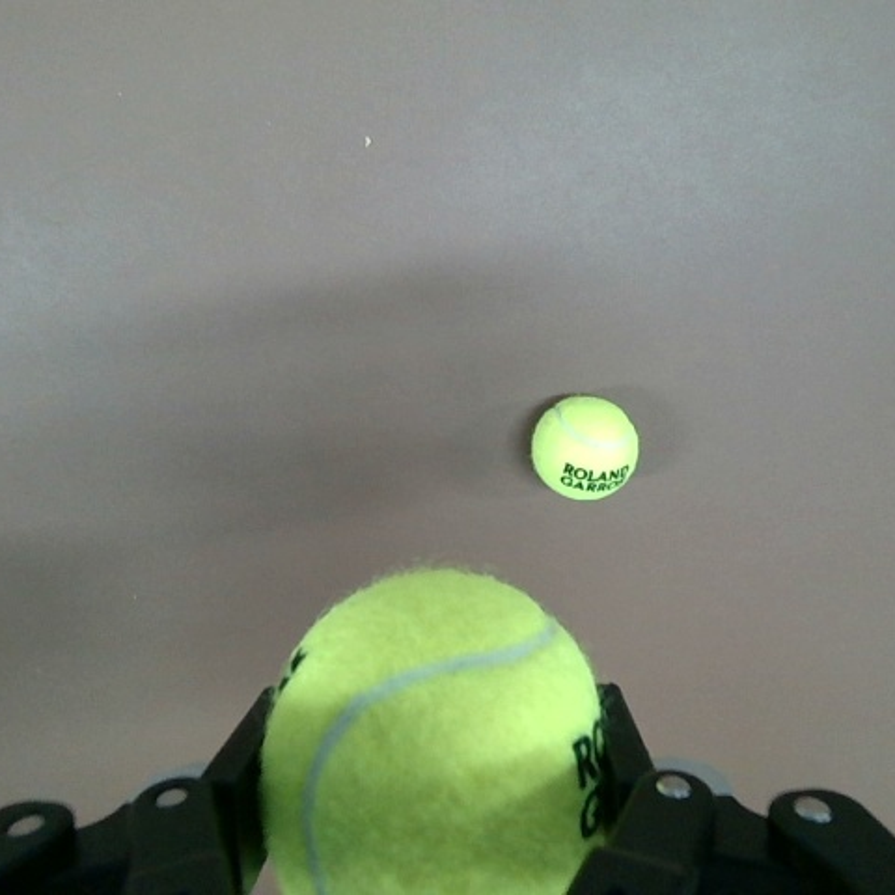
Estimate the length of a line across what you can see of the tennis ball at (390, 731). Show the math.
Actual span ≈ 6.0 cm
Edge pixels: (265, 731), (601, 731)
Span in the image = 601 − 265 = 336 px
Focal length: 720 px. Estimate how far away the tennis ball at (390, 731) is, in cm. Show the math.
Distance = focal length × actual span / span in the image = 720 × 6.0 / 336 = 12.9 cm
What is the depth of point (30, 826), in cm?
10.1
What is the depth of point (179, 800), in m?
0.11
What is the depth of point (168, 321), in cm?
47.9
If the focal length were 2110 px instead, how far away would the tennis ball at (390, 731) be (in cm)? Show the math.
Distance = focal length × actual span / span in the image = 2110 × 6.0 / 336 = 37.7 cm
